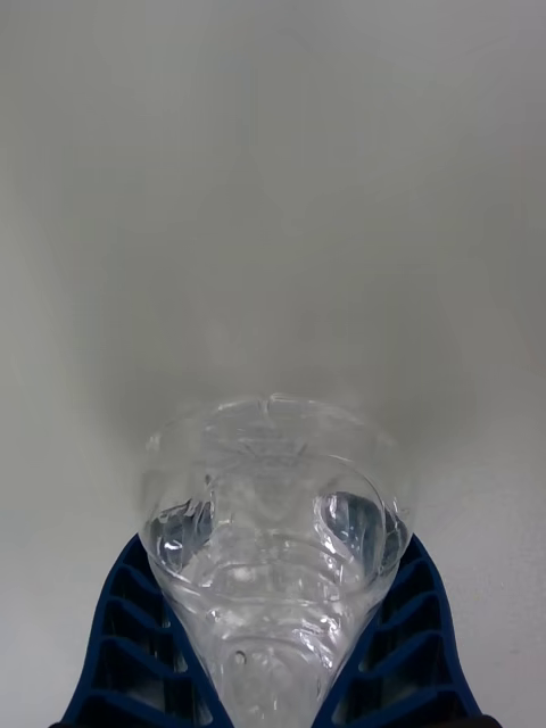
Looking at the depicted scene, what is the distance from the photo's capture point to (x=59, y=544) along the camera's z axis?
17.5cm

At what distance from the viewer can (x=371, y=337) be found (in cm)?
13.7

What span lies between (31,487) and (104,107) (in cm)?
13.9

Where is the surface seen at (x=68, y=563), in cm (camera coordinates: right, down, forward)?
(-7.9, 7.8, 17.6)

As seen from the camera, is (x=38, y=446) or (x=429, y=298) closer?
(x=429, y=298)

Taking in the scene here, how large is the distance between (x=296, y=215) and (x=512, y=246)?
62mm

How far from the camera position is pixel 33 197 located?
0.491 ft

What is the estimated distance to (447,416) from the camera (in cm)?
13.7

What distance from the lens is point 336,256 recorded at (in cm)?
13.4

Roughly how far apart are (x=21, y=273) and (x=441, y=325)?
142 mm

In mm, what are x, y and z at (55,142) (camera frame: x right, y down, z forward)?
(-70, -74, 145)

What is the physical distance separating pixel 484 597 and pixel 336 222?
5.12 inches

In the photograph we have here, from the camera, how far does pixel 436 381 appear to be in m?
0.136

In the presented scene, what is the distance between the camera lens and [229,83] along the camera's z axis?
131 millimetres

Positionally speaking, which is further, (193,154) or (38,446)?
(38,446)

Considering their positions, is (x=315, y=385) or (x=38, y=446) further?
(x=38, y=446)

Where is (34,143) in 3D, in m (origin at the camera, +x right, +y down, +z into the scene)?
(-0.077, -0.074, 0.146)

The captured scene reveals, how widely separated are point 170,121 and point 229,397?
0.088 metres

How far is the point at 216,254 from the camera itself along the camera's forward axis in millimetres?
141

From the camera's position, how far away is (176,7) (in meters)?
0.130

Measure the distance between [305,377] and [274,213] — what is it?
5.1 cm
